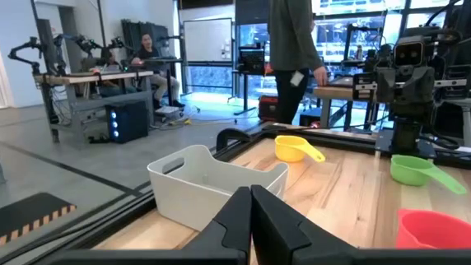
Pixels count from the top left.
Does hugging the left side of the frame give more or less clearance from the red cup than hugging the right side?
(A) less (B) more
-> (B) more
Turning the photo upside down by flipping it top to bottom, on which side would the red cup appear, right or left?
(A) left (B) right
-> (B) right
